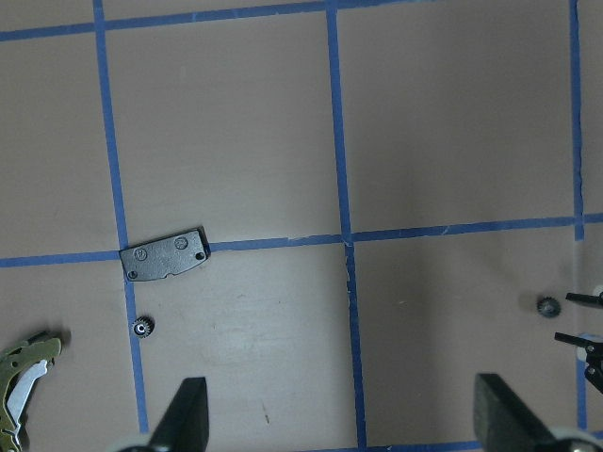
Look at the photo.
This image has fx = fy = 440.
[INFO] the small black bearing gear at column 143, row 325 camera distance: 46.3 centimetres.
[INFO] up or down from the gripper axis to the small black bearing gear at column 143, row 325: Down.
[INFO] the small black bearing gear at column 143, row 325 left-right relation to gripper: Left.
